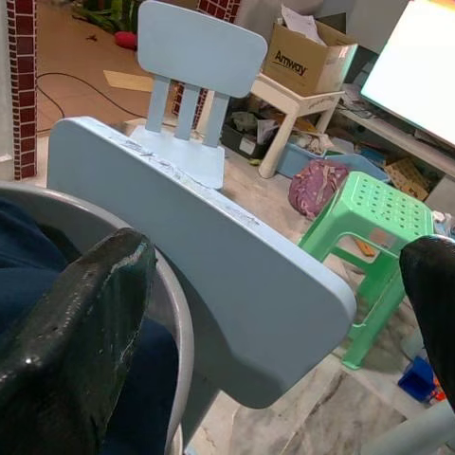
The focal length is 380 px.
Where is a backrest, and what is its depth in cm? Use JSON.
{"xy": [187, 46], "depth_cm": 97.7}
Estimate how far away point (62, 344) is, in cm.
5.8
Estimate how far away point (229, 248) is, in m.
0.345
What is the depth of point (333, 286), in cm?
31.9
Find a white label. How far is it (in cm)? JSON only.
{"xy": [245, 146], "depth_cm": 155.9}
